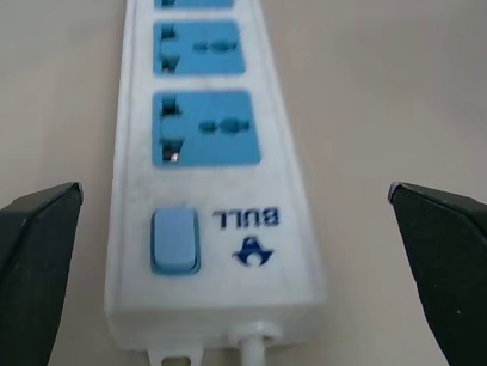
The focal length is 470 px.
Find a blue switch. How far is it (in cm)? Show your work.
Position in the image: (174, 238)
Edges: (174, 207), (174, 274)
Size in pixels = 274 − 207 = 67 px
Physical size ≈ 1.7 cm
Distance from the camera = focal length × physical size / size in pixels = 470 × 1.7 / 67 = 11.9 cm
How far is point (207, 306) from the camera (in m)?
0.110
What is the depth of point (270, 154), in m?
0.139
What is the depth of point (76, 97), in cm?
20.5
